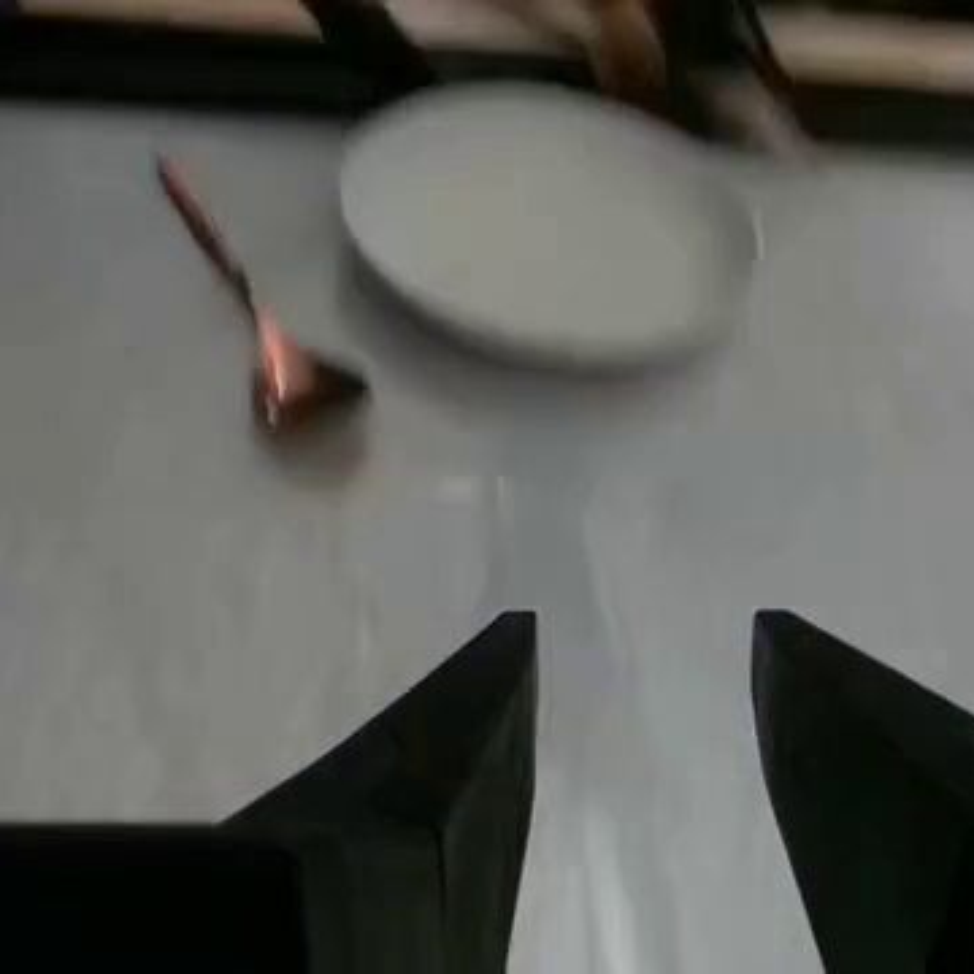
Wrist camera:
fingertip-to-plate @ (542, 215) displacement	2.1 cm left, 3.2 cm up and 35.5 cm forward.
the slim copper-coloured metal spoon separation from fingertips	24.1 cm.
